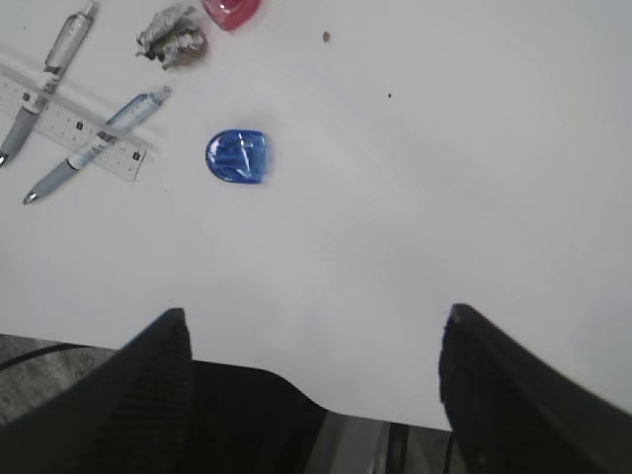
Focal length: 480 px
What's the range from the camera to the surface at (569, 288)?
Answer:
approx. 12.2 inches
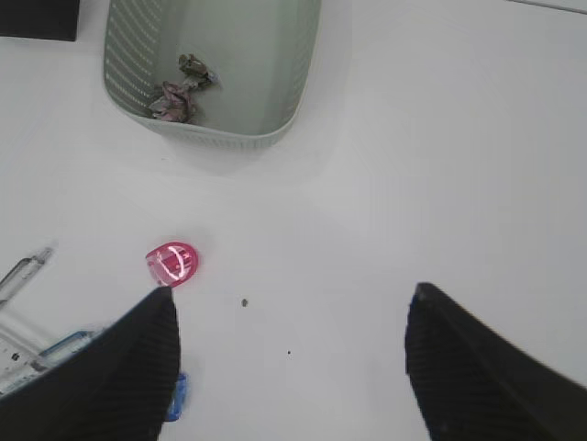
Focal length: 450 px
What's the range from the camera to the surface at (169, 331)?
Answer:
approx. 4.2 inches
